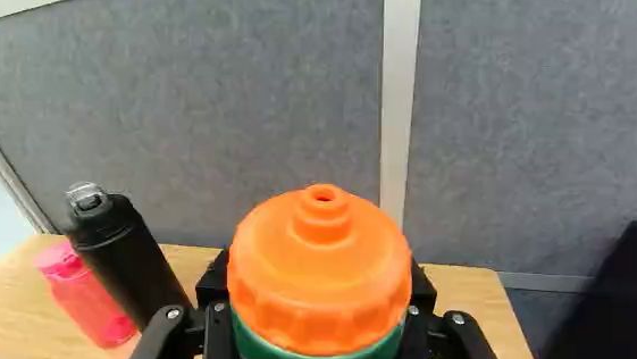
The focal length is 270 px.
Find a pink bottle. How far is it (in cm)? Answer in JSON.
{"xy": [87, 293], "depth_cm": 35.3}
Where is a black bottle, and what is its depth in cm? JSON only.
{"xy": [123, 255], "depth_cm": 30.8}
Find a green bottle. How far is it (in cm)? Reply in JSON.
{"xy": [319, 283], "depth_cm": 8.2}
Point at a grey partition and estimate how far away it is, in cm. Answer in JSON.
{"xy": [203, 80], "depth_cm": 41.5}
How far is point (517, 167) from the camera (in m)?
0.391
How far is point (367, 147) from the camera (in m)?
0.420
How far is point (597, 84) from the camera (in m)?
0.318
